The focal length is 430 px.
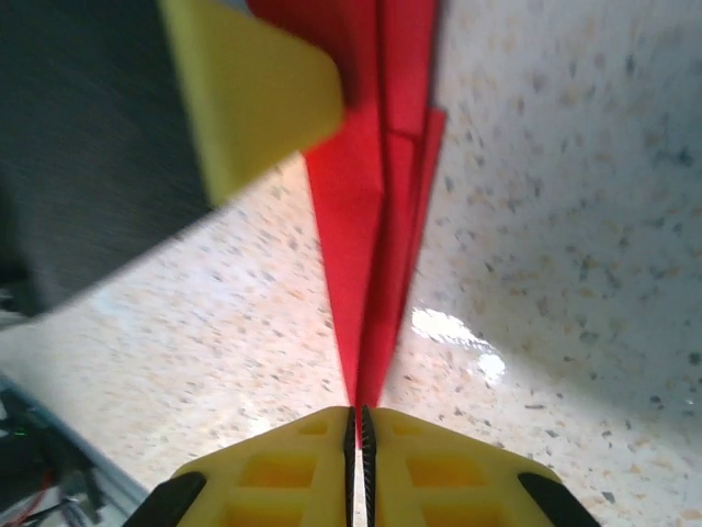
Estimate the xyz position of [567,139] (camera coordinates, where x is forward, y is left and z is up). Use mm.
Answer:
(82, -41, 25)

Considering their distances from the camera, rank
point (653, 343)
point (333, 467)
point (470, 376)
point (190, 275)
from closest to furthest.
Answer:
point (333, 467)
point (653, 343)
point (470, 376)
point (190, 275)

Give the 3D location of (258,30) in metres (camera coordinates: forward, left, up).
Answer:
(0.074, 0.016, 0.041)

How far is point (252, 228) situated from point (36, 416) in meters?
0.423

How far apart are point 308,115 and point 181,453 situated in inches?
8.67

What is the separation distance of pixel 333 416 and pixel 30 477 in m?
0.441

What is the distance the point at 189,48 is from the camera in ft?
0.214

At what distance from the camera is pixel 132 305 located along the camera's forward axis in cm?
21.8

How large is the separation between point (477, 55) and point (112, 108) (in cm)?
6.9

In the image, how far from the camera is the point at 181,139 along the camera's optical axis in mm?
69

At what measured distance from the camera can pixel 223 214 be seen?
0.497ft

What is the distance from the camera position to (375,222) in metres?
0.109

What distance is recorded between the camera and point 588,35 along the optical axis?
75 mm

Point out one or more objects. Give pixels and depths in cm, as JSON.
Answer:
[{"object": "paper", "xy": [366, 254], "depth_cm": 11.4}]

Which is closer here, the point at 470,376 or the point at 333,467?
the point at 333,467

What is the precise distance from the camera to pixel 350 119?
10.3cm

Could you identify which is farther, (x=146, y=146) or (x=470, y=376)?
(x=470, y=376)

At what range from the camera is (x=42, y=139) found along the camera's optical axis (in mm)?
66
